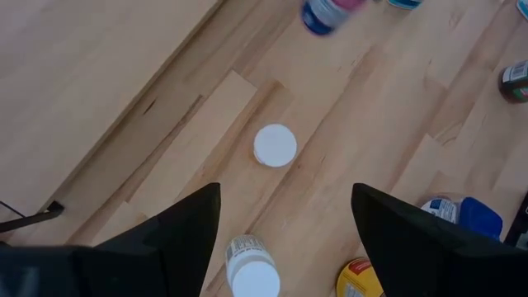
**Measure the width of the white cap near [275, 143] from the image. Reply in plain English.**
Close to 0.045 meters.

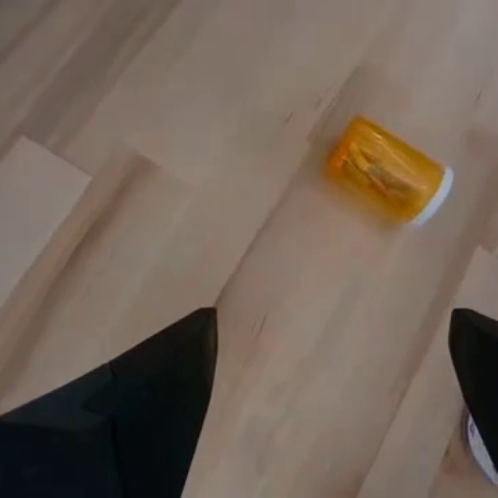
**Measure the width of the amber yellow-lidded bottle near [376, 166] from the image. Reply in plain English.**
Close to 0.041 meters.

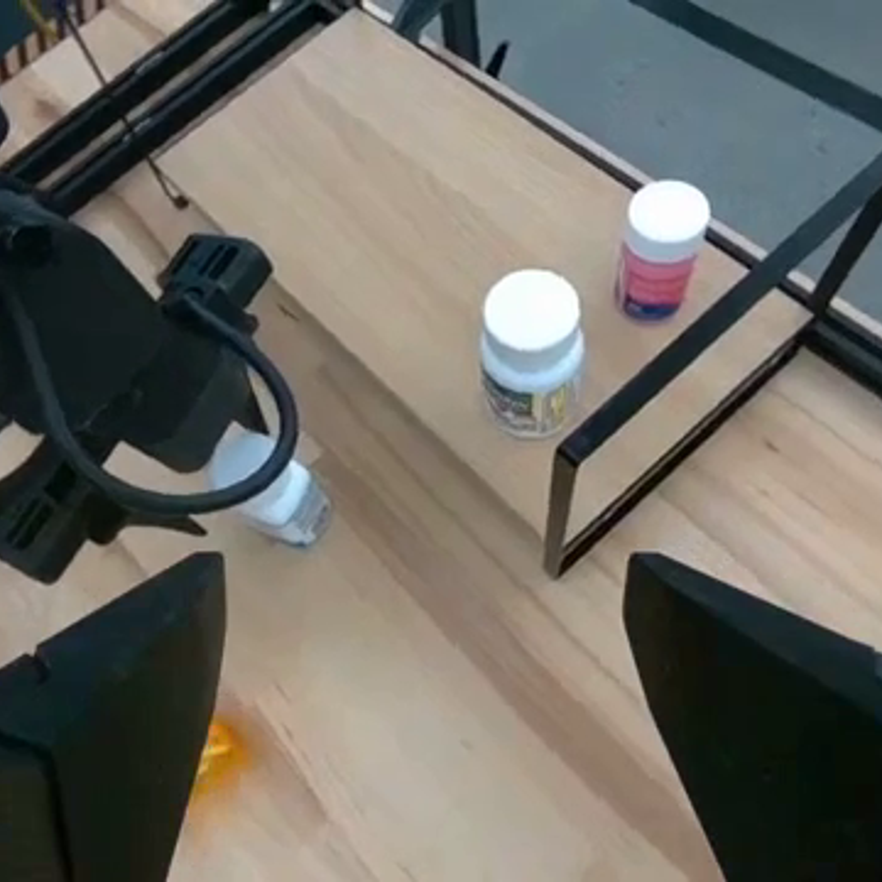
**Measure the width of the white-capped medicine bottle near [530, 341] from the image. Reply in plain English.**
Close to 0.048 meters.

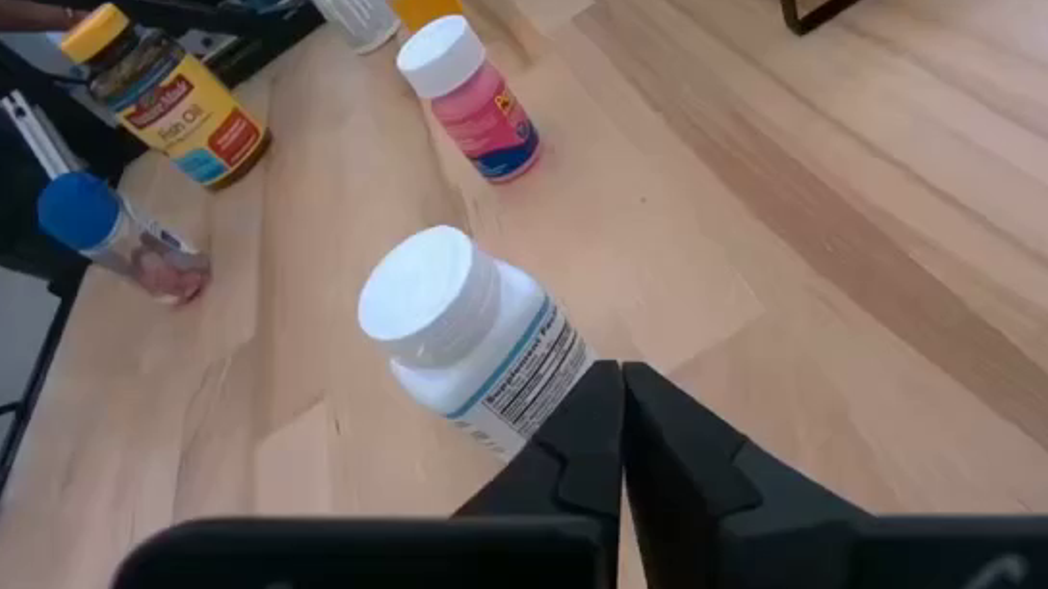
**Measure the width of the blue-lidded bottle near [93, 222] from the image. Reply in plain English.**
Close to 0.038 meters.

